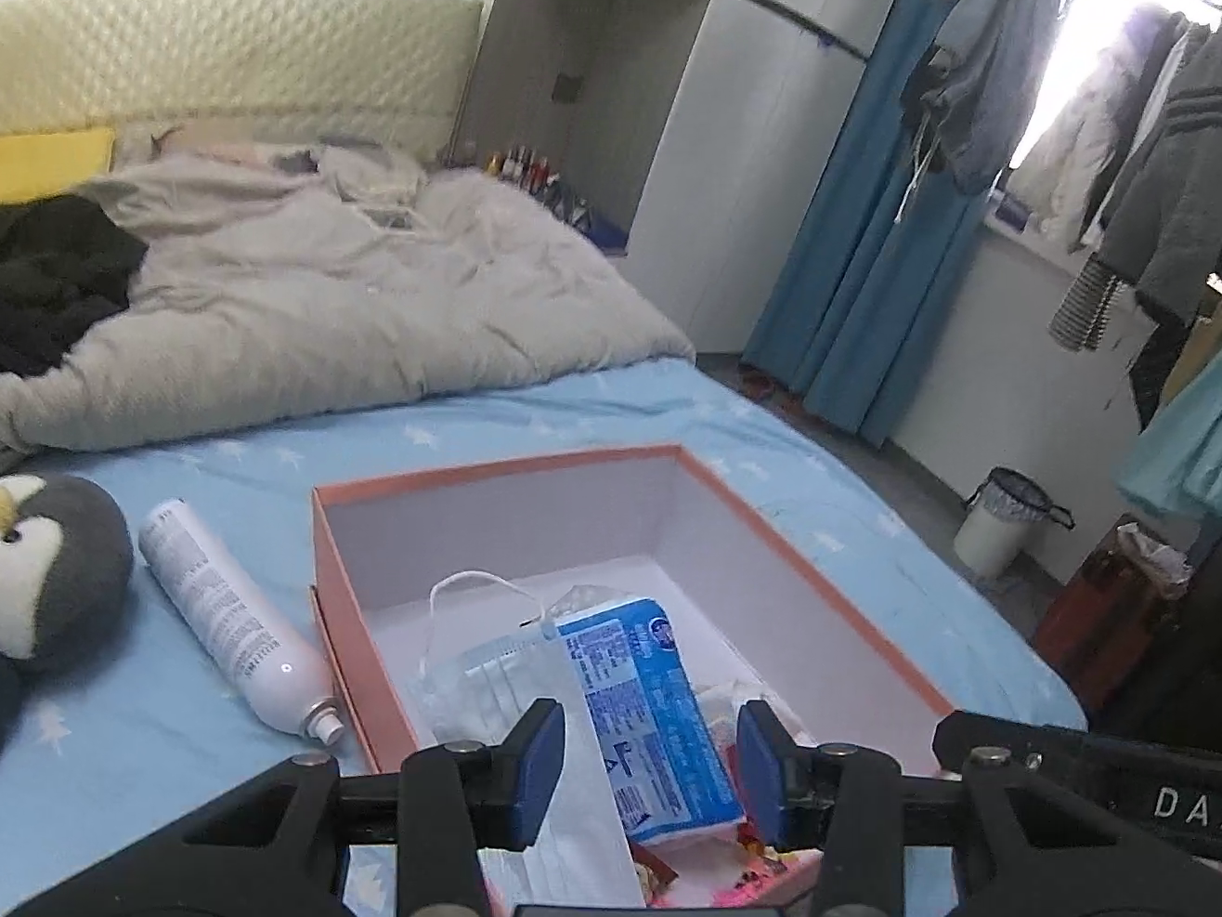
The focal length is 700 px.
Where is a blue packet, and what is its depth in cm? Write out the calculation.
Pixel: (671, 786)
Opposite edges: (613, 604), (687, 834)
Size in the image = √((687 - 613)² + (834 - 604)²) = 242 px
True size ≈ 13.7 cm
Distance = focal length · true size / size in the image = 700 · 13.7 / 242 = 39.6 cm
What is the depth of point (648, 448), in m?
0.569
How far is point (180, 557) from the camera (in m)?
0.409
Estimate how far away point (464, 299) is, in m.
0.872
